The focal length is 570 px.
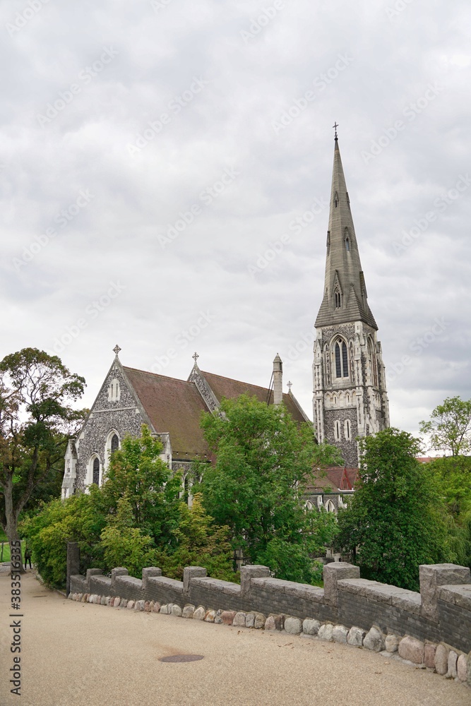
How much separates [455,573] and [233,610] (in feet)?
14.6

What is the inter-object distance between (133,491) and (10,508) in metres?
17.3

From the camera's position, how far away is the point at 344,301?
1772 inches

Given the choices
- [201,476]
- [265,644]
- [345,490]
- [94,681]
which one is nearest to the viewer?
[94,681]

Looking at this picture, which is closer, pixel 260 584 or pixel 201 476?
pixel 260 584

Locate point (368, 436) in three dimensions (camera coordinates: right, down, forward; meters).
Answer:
(6.70, 4.20, 28.47)

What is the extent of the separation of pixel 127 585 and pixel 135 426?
51.2 feet

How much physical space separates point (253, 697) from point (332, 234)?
44.4 metres

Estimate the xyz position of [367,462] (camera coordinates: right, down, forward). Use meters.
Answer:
(6.29, 5.23, 27.02)

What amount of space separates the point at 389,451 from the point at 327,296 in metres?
21.3

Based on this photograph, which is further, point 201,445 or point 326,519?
point 201,445

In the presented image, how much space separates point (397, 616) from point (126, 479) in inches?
438

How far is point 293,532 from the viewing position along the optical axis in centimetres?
1986

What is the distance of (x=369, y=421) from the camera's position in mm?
41594

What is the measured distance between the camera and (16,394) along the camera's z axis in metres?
30.9

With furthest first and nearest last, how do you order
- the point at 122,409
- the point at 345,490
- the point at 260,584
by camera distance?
the point at 345,490, the point at 122,409, the point at 260,584

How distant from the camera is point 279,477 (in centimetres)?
2052

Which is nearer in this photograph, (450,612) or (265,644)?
(450,612)

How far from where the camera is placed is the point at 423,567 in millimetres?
7023

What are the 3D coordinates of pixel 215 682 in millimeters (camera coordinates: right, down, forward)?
(-217, 3613, 6219)

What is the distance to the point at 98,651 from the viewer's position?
7977 mm

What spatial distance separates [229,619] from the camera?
9.80m

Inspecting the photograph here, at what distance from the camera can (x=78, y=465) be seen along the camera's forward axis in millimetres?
30047
